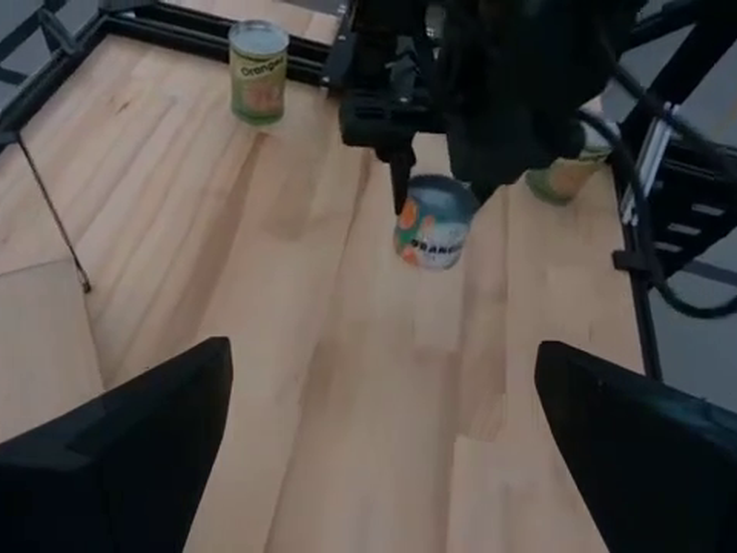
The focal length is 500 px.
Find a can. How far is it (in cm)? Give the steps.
Position in the image: (258, 39)
Endpoints: (231, 72), (286, 72)
Size in pixels = 286 - 231 = 55 px
True size ≈ 6.4 cm
Distance from the camera = focal length * true size / size in pixels = 500 * 6.4 / 55 = 58.2 cm
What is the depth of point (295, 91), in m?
0.677
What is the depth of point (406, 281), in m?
0.530
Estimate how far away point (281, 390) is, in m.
0.443
